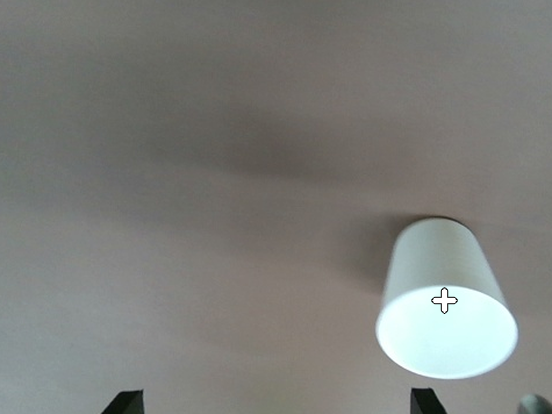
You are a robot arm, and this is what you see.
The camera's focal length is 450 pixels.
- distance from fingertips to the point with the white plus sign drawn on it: 4.6 in
